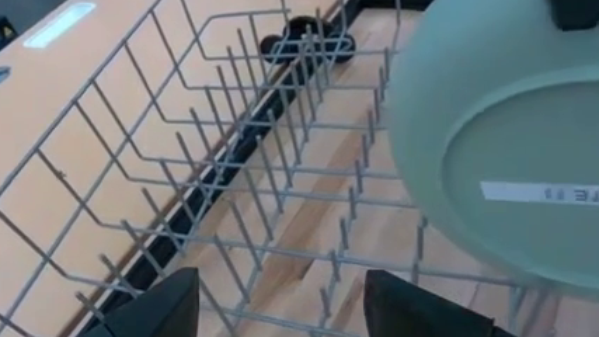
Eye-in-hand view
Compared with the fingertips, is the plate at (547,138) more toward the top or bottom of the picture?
top
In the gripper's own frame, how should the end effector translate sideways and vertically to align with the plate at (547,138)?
right 11.2 cm and up 2.1 cm
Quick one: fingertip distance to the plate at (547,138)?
around 14.2 cm
